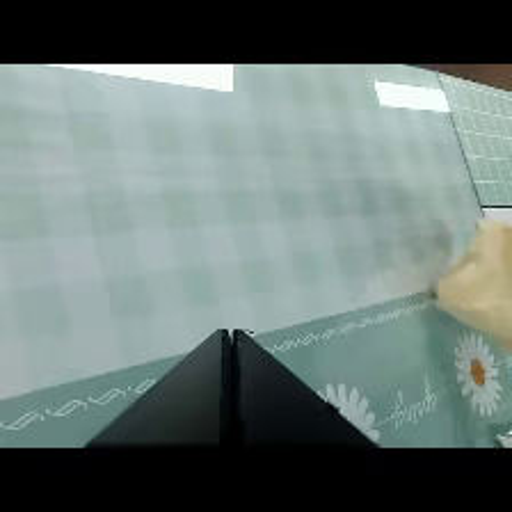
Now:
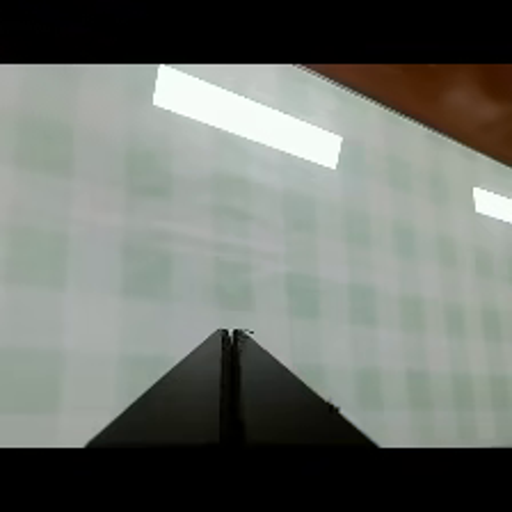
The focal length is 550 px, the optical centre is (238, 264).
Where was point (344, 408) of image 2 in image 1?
[176, 310]
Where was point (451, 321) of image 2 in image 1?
[289, 206]
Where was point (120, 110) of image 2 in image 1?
out of view
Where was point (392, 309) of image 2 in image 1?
[218, 206]
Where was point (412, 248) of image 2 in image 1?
[234, 142]
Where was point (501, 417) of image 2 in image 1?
[356, 286]
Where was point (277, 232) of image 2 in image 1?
[68, 151]
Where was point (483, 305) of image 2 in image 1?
[324, 185]
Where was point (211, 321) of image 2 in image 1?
[2, 254]
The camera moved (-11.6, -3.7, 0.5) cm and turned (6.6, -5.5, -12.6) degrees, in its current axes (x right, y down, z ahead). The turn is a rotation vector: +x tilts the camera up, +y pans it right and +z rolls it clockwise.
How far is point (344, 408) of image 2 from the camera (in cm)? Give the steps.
Same point in image 1: (176, 310)
Lens distortion: small
Without the rotation = (176, 310) rotated by (-6.6, 5.5, 12.6) degrees = (213, 365)
Parallax in x = 213 - 344 = -131 px
Pixels from centre = 213 - 238 = -25 px
Depth = (focal length × move right - pixels from centre × move ahead) / parallax = (550 × (-11.6) - (-25) × 0.5) / (-131) = (-6380 - (-12.5)) / (-131) = -6367.5 / (-131) = 48.6 cm
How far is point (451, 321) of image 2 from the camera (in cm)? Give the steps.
Same point in image 1: (289, 206)
Lens distortion: small
Without the rotation = (289, 206) rotated by (-6.6, 5.5, 12.6) degrees = (347, 287)
Parallax in x = 347 - 451 = -104 px
Pixels from centre = 347 - 238 = 109 px
Depth = (focal length × move right - pixels from centre × move ahead) / parallax = (550 × (-11.6) - 109 × 0.5) / (-104) = (-6380 - 54.5) / (-104) = -6434.5 / (-104) = 61.9 cm
